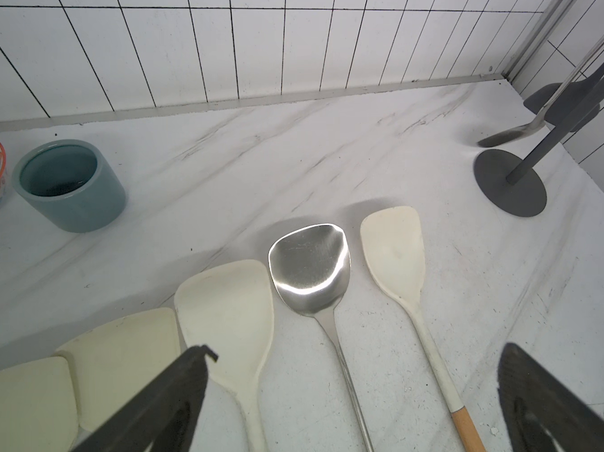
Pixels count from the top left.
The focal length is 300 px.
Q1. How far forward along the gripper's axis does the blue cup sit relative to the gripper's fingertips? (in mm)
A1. 248 mm

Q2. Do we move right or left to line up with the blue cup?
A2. left

